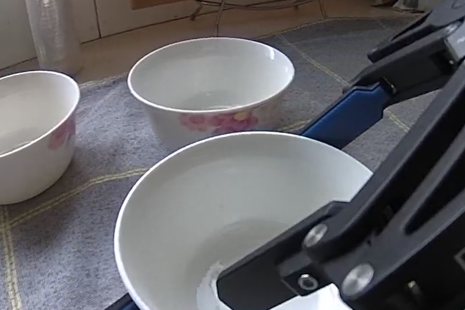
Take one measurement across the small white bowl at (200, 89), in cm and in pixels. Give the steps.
True size ≈ 10.5 cm
Edge pixels: (142, 103), (293, 71)
Apparent size = √((293 − 142)² + (103 − 71)²) = 154 px
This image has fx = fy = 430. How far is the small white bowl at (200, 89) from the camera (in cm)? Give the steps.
Distance from the camera = focal length × true size / apparent size = 430 × 10.5 / 154 = 29.3 cm
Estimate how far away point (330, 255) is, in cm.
9.4
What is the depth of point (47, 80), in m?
0.28
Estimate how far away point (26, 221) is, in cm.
24.1
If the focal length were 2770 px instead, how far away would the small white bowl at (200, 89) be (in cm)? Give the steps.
Distance from the camera = focal length × true size / apparent size = 2770 × 10.5 / 154 = 188.9 cm
